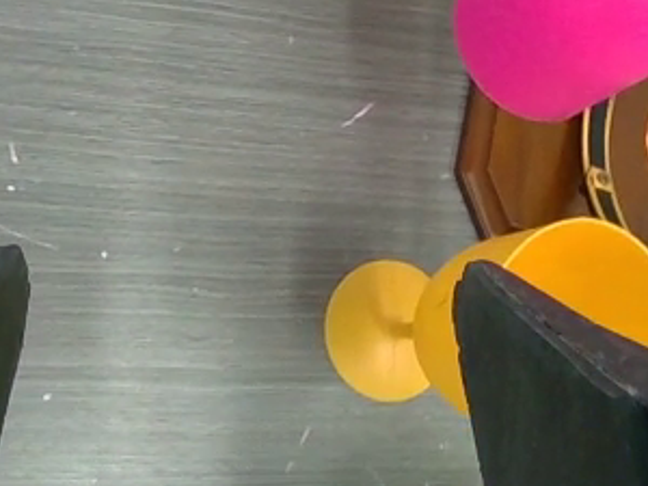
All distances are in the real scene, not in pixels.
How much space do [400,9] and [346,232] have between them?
0.14 metres

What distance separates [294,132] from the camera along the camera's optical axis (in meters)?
0.46

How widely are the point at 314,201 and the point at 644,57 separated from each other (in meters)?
0.19

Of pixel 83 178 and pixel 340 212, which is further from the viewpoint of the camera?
pixel 340 212

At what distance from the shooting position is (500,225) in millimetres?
483

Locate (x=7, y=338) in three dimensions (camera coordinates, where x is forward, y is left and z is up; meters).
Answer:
(0.136, 0.052, -0.016)

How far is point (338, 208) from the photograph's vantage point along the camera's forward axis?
18.15 inches

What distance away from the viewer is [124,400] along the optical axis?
0.41 metres

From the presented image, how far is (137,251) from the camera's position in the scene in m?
0.42

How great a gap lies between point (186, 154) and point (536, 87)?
178 millimetres

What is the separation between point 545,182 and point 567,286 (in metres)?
0.14

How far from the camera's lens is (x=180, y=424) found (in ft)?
1.38

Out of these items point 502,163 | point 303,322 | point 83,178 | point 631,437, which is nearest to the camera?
point 631,437

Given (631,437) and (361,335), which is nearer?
(631,437)

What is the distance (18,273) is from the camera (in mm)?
142

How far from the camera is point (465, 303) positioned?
146mm

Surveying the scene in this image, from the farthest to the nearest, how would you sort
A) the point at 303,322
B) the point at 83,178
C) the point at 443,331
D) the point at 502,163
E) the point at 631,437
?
the point at 502,163
the point at 303,322
the point at 83,178
the point at 443,331
the point at 631,437

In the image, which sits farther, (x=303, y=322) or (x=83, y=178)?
(x=303, y=322)

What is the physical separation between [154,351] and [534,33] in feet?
0.76

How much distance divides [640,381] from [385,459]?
37.7cm

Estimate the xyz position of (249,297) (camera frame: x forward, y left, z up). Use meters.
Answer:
(0.439, 0.039, -0.027)

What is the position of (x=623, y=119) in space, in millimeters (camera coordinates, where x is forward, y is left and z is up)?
(509, -175, 73)

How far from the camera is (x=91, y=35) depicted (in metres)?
0.42
